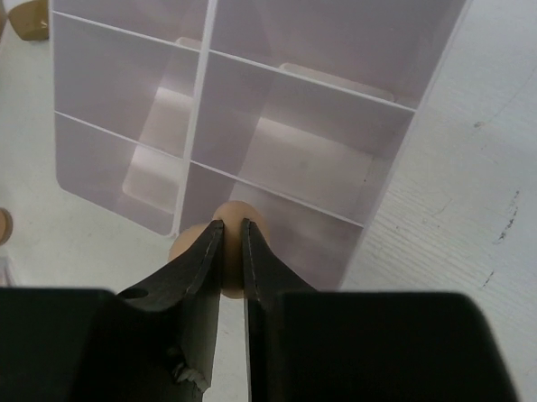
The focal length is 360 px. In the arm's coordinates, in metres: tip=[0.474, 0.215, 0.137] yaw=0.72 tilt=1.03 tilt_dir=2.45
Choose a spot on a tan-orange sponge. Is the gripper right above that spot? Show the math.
Tan-orange sponge: pixel (235, 211)
Where the gripper would land: (233, 230)
Offset right in the picture ~ -0.001 m
Offset up in the picture ~ 0.008 m
Picture right, in the arm's axes = (cos(yaw), sin(yaw)) = (cos(0.72), sin(0.72)) = (0.752, 0.659)
Picture up, in the arm's axes = (-sin(yaw), cos(yaw)) = (-0.659, 0.752)
Move = offset right * picture right + offset up * picture up = -0.001 * (0.752, 0.659) + 0.008 * (-0.659, 0.752) = (-0.006, 0.005) m
Target = tip + move = (0.474, 0.215) + (-0.006, 0.005) = (0.468, 0.220) m
Length of the move = sqrt((-0.006)**2 + 0.005**2) = 0.008 m
Lined up (within 0.02 m)? 0.008 < 0.02, so yes
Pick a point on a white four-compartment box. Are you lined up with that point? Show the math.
White four-compartment box: pixel (212, 55)
Where the gripper would land: (233, 230)
Offset right in the picture ~ -0.011 m
Offset up in the picture ~ 0.079 m
Picture right, in the arm's axes = (cos(yaw), sin(yaw)) = (cos(0.72), sin(0.72)) = (0.752, 0.659)
Picture up, in the arm's axes = (-sin(yaw), cos(yaw)) = (-0.659, 0.752)
Move = offset right * picture right + offset up * picture up = -0.011 * (0.752, 0.659) + 0.079 * (-0.659, 0.752) = (-0.060, 0.052) m
Target = tip + move = (0.474, 0.215) + (-0.060, 0.052) = (0.414, 0.267) m
Length of the move = sqrt((-0.060)**2 + 0.052**2) = 0.079 m
Lined up (within 0.02 m)? 0.079 >= 0.02, so no
